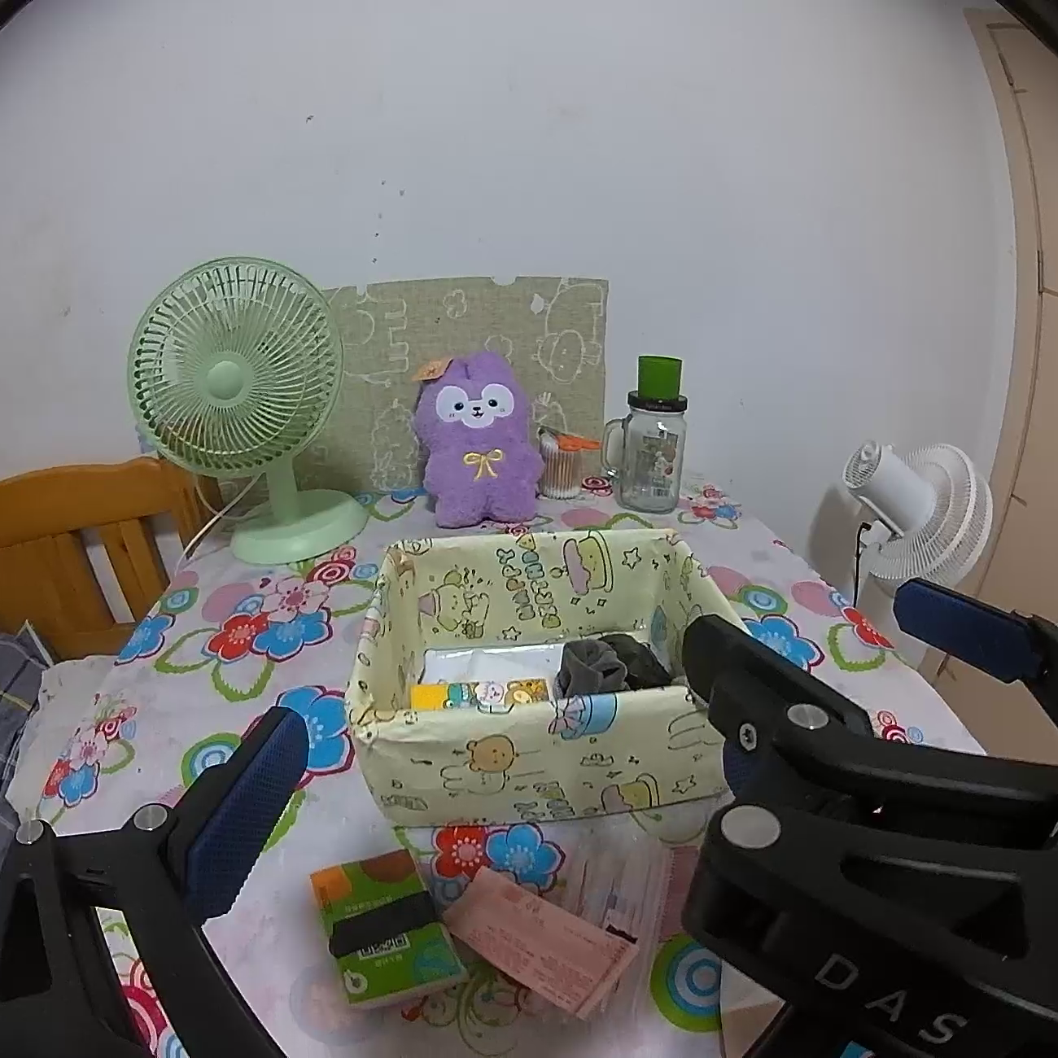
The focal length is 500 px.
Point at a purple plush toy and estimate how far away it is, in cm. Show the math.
Location: (474, 417)
Opposite edges: (429, 450), (527, 432)
Size in the image = √((527 − 429)² + (450 − 432)²) = 100 px
True size ≈ 11.6 cm
Depth = focal length × true size ÷ size in the image = 500 × 11.6 ÷ 100 = 58.0 cm
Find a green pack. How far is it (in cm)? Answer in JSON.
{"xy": [415, 964], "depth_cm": 15.9}
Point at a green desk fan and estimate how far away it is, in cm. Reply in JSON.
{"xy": [233, 358], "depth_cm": 35.8}
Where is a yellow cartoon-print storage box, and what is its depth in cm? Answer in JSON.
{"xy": [509, 758], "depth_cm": 20.4}
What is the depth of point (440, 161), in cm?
46.8
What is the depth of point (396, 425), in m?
0.639
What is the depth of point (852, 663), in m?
0.342
